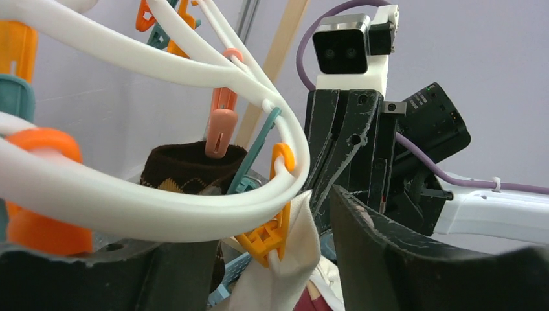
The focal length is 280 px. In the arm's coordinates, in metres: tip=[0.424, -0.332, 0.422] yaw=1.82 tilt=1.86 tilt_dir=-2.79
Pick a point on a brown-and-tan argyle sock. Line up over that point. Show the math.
Brown-and-tan argyle sock: at (180, 171)
Spot straight below the gripper: (275, 191)
Gap right in the picture ≈ -0.056 m
Gap up in the picture ≈ 0.037 m
Picture right, in the arm's axes = (cos(yaw), sin(yaw)) = (cos(1.82), sin(1.82)) = (-0.247, 0.969)
Picture up, in the arm's axes = (-sin(yaw), cos(yaw)) = (-0.969, -0.247)
Move = gap right × picture right + gap up × picture up = -0.056 × (-0.247, 0.969) + 0.037 × (-0.969, -0.247) = (-0.022, -0.063) m
New position = tip + move = (0.424, -0.332) + (-0.022, -0.063) = (0.402, -0.395) m
Distance to move = √((-0.022)² + (-0.063)²) = 0.067 m
Lined up to begin with (within 0.02 m)? 0.067 ≥ 0.02, so no
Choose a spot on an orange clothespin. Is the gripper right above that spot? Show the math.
Orange clothespin: at (267, 233)
Spot straight below the gripper: (275, 191)
Gap right in the picture ≈ 0.000 m
Gap up in the picture ≈ -0.020 m
Picture right, in the arm's axes = (cos(yaw), sin(yaw)) = (cos(1.82), sin(1.82)) = (-0.247, 0.969)
Picture up, in the arm's axes = (-sin(yaw), cos(yaw)) = (-0.969, -0.247)
Move = gap right × picture right + gap up × picture up = 0.000 × (-0.247, 0.969) + (-0.020) × (-0.969, -0.247) = (0.019, 0.005) m
New position = tip + move = (0.424, -0.332) + (0.019, 0.005) = (0.443, -0.327) m
Distance to move = √(0.019² + 0.005²) = 0.01965 m
Lined up (within 0.02 m)? 0.01965 < 0.02, so yes
